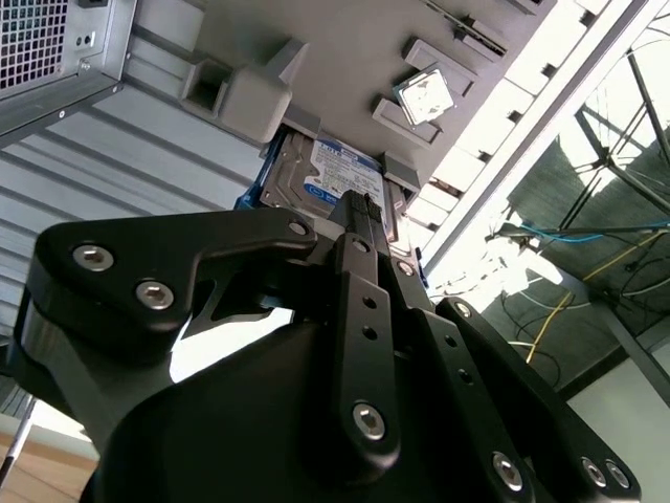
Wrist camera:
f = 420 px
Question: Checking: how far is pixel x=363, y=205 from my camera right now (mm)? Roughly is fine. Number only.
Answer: 164

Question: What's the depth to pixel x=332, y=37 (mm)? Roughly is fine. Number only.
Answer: 307

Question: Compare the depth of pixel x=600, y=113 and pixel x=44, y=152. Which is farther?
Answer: pixel x=600, y=113

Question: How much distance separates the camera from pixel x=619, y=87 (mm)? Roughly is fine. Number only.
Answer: 1092

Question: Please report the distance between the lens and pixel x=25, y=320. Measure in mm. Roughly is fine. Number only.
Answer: 76

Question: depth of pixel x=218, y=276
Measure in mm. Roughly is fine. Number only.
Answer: 94

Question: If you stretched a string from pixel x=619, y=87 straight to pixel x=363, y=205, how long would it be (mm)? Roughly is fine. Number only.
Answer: 1263

